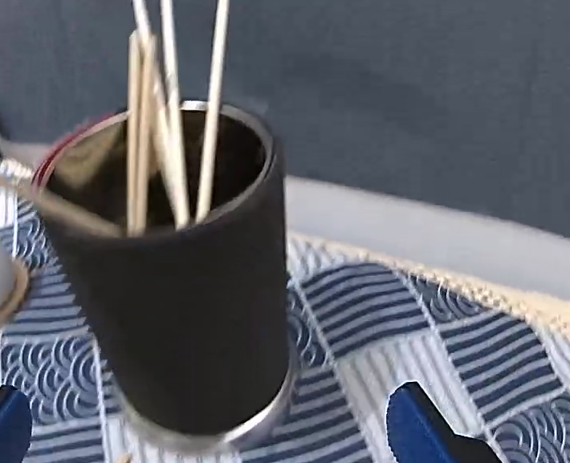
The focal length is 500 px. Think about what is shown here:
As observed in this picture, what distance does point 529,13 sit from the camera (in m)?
0.270

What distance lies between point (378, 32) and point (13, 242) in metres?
0.354

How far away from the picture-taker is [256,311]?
0.214m

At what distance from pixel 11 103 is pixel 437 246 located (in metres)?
0.484

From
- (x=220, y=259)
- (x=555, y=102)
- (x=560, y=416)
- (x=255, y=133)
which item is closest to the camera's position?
(x=220, y=259)

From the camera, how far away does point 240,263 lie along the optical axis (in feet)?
0.614

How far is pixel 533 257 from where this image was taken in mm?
384

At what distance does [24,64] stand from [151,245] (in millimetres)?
415

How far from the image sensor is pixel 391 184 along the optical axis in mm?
404

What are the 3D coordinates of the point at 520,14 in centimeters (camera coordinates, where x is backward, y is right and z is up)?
(-27.3, 15.8, 13.9)

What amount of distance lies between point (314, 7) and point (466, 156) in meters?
0.156

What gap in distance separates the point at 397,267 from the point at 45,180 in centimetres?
25.8

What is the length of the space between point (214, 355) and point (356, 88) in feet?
0.763

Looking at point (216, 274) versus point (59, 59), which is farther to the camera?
point (59, 59)

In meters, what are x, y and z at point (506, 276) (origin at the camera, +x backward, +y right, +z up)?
(-0.397, 0.193, -0.036)

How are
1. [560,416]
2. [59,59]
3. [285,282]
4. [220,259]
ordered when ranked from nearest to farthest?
1. [220,259]
2. [285,282]
3. [560,416]
4. [59,59]

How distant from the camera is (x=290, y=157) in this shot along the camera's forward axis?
1.389 feet

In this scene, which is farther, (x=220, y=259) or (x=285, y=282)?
(x=285, y=282)

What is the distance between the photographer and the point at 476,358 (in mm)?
303

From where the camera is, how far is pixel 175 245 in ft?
0.540

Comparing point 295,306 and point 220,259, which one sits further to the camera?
point 295,306

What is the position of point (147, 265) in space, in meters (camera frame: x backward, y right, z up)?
(-0.167, -0.048, -0.012)

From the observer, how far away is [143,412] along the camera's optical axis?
0.839 ft
